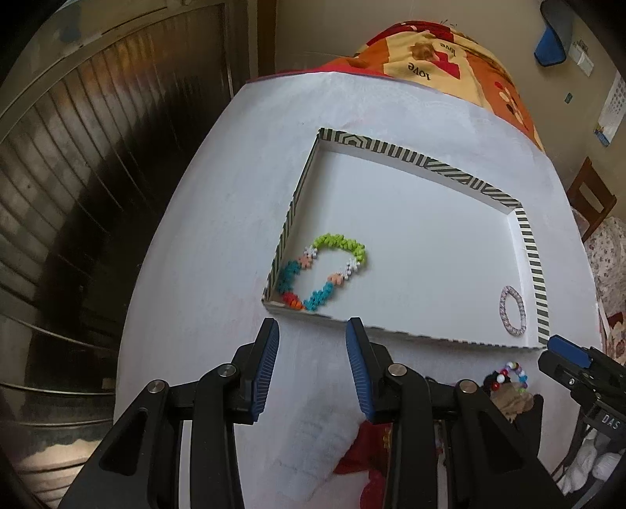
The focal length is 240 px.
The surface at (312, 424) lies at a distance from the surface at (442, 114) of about 48.4 centimetres.
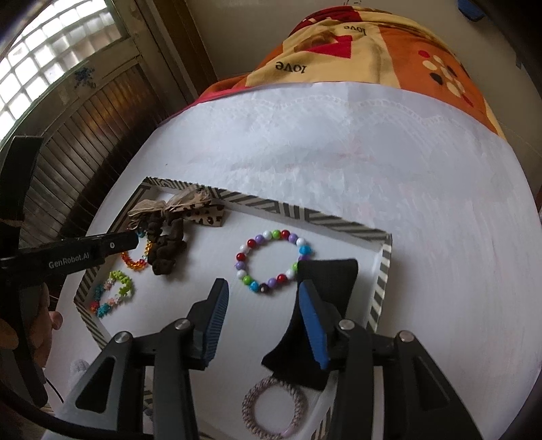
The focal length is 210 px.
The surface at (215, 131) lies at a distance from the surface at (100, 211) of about 27.9 centimetres.
